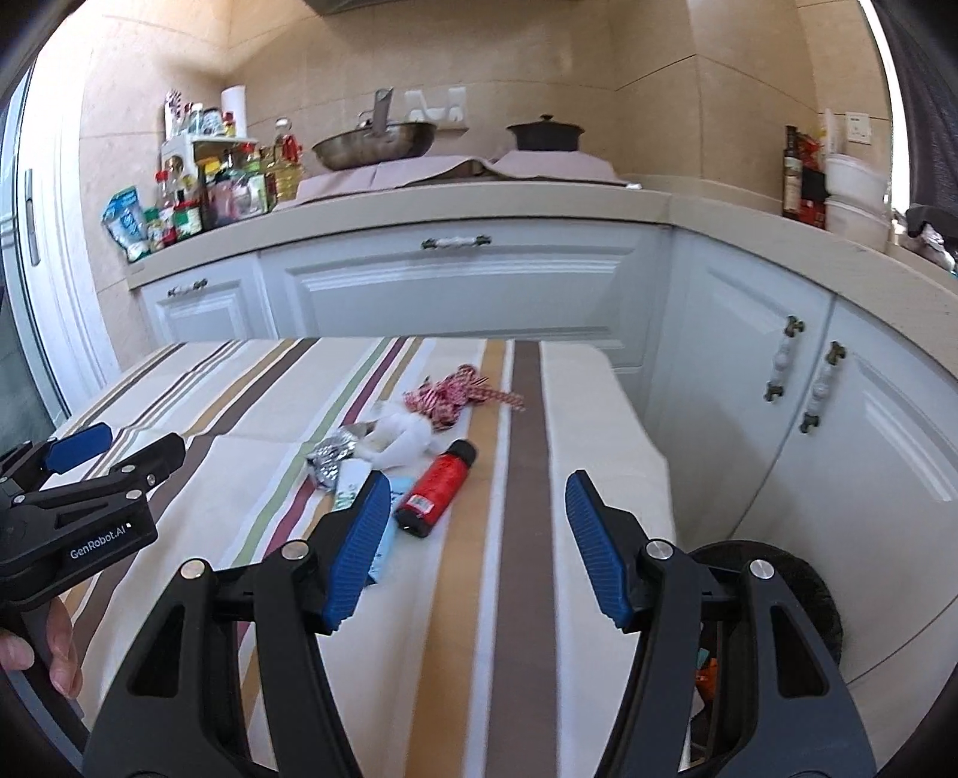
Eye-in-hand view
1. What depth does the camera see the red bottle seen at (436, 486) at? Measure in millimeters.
around 209 millimeters
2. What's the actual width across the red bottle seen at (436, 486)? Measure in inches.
around 1 inch
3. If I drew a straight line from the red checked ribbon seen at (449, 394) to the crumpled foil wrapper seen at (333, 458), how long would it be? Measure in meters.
around 0.10 meters
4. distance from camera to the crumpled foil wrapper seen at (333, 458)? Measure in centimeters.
around 23 centimeters
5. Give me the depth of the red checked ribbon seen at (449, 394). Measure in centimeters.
around 29 centimeters
